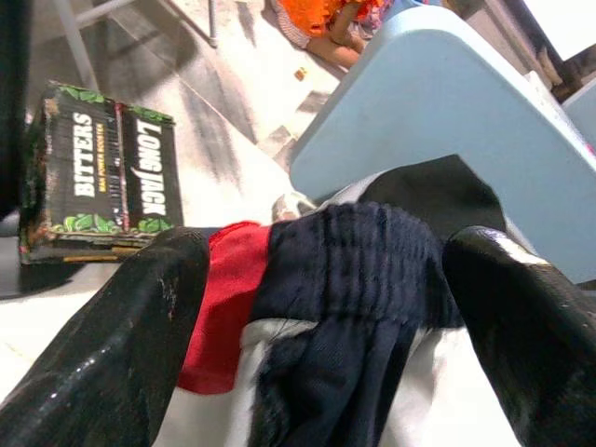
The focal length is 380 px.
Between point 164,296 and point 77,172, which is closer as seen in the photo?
point 164,296

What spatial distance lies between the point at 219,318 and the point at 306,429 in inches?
1.76

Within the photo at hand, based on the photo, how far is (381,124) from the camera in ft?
0.969

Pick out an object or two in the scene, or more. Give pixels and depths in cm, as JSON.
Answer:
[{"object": "dark printed box", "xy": [103, 171], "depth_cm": 56.9}]

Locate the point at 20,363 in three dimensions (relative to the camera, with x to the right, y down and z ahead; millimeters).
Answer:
(-411, 206, 554)

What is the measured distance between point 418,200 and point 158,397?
161mm

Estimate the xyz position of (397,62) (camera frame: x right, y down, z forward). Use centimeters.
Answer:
(6.6, -11.0, 25.9)

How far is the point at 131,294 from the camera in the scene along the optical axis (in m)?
0.065

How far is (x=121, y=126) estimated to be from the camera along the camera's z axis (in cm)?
61.5

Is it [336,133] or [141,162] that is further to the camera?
[141,162]

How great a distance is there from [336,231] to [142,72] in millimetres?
909

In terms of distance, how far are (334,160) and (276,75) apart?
2.721 feet

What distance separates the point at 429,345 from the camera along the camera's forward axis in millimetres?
102

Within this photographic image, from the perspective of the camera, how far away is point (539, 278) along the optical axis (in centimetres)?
7.0

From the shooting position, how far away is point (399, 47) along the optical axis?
25.2 centimetres

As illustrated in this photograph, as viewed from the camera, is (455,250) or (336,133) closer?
(455,250)

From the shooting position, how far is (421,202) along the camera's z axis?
0.654ft

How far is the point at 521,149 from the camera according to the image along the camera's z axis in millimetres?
295
